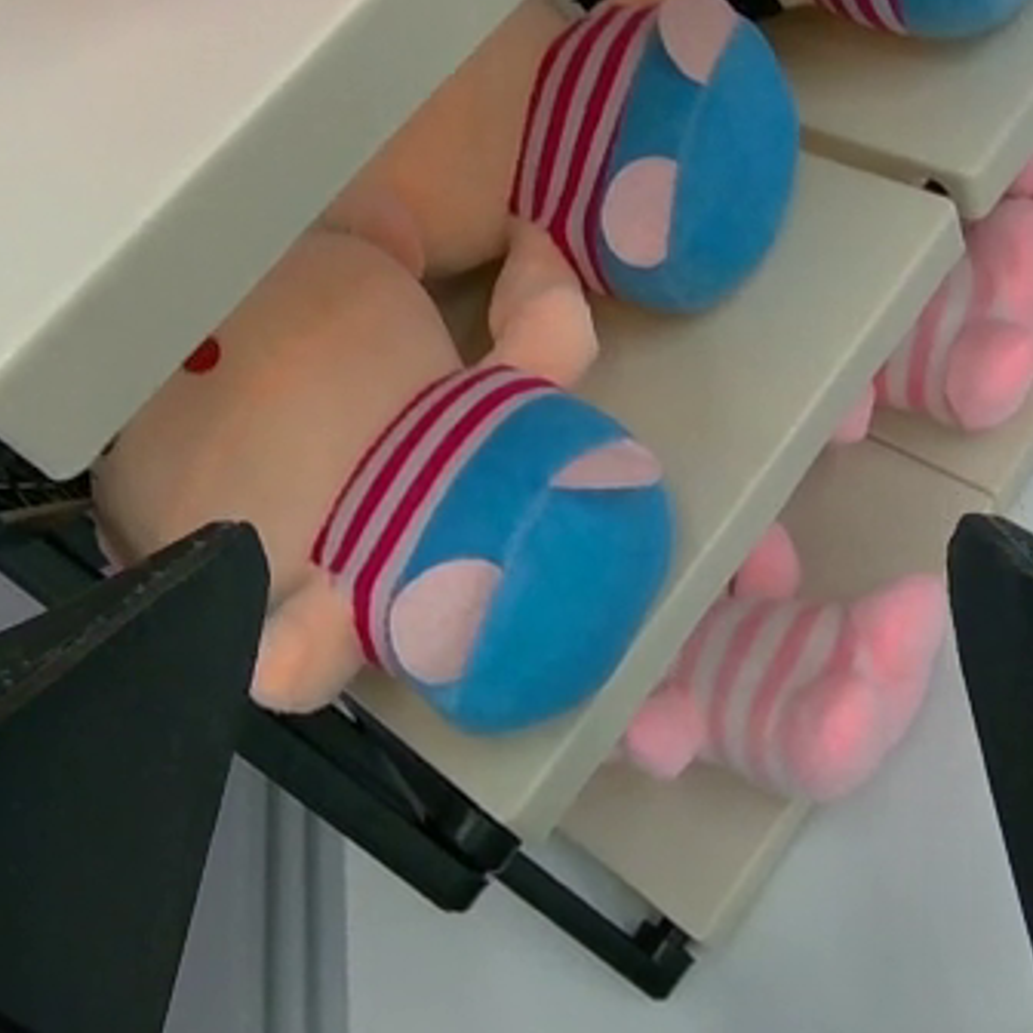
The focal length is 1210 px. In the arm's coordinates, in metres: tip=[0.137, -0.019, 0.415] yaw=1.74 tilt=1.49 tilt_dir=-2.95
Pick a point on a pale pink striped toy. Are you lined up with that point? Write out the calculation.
Pale pink striped toy: at (794, 693)
Where the gripper would land if lowered vertically: (938, 1012)
Error right in the image ≈ -0.028 m
Error up in the image ≈ 0.096 m
Image right, in the arm's axes = (cos(yaw), sin(yaw)) = (cos(1.74), sin(1.74)) = (-0.168, 0.986)
Image up, in the arm's axes = (-sin(yaw), cos(yaw)) = (-0.986, -0.168)
Move = error right * image right + error up * image up = -0.028 * (-0.168, 0.986) + 0.096 * (-0.986, -0.168) = (-0.090, -0.044) m
Goal = tip + move = (0.137, -0.019) + (-0.090, -0.044) = (0.047, -0.063) m
Distance to move = sqrt((-0.090)^2 + (-0.044)^2) = 0.100 m
Lined up (within 0.02 m)? 0.100 >= 0.02, so no
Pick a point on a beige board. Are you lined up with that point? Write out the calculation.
Beige board: at (908, 109)
Where the gripper would land if lowered vertically: (938, 1012)
Error right in the image ≈ 0.050 m (as if seen from straight overhead; perspective puts the point's pixel left of the landing spot)
Error up in the image ≈ 0.235 m
Image right, in the arm's axes = (cos(yaw), sin(yaw)) = (cos(1.74), sin(1.74)) = (-0.168, 0.986)
Image up, in the arm's axes = (-sin(yaw), cos(yaw)) = (-0.986, -0.168)
Move = error right * image right + error up * image up = 0.050 * (-0.168, 0.986) + 0.235 * (-0.986, -0.168) = (-0.240, 0.010) m
Goal = tip + move = (0.137, -0.019) + (-0.240, 0.010) = (-0.103, -0.009) m
Distance to move = sqrt((-0.240)^2 + 0.010^2) = 0.240 m
Lined up (within 0.02 m)? 0.240 >= 0.02, so no
